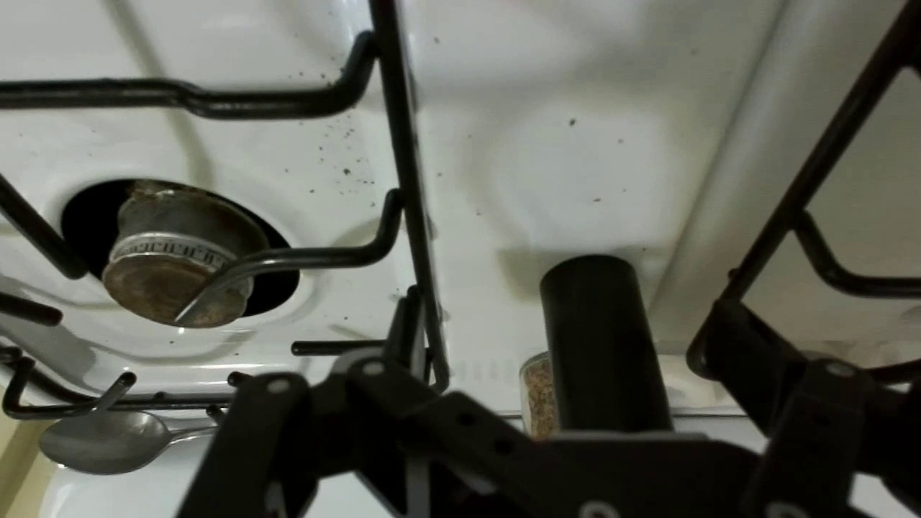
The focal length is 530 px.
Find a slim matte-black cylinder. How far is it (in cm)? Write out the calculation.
Pixel: (609, 387)
Opposite edges: (549, 353), (651, 339)
Apparent span = √((651 − 549)² + (353 − 339)²) = 103 px
Real span ≈ 3.8 cm
Distance = focal length × real span / apparent span = 530 × 3.8 / 103 = 19.6 cm
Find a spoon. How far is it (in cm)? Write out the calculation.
Pixel: (103, 443)
Opposite edges: (127, 471), (128, 411)
Apparent span = √((128 − 127)² + (471 − 411)²) = 60 px
Real span ≈ 3.5 cm
Distance = focal length × real span / apparent span = 530 × 3.5 / 60 = 30.9 cm
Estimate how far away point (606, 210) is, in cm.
19.4
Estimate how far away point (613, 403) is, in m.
0.18
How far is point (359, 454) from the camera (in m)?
0.12
